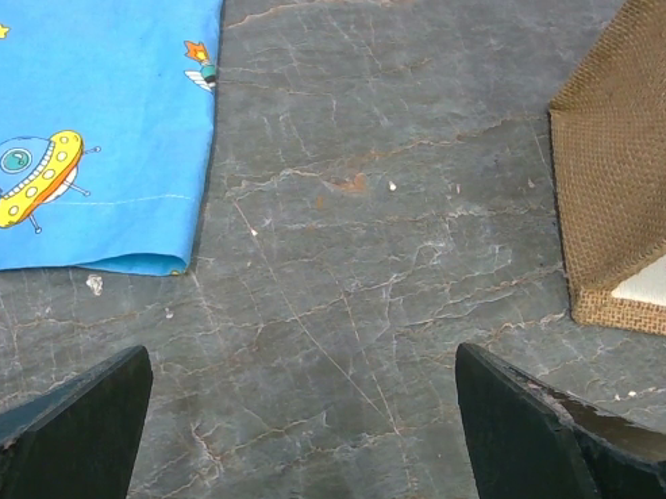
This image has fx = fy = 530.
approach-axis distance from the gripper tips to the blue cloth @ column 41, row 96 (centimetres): 15.5
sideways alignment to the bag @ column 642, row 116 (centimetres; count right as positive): 13.7
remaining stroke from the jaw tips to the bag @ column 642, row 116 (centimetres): 10.5
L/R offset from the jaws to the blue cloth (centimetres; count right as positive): -12.7
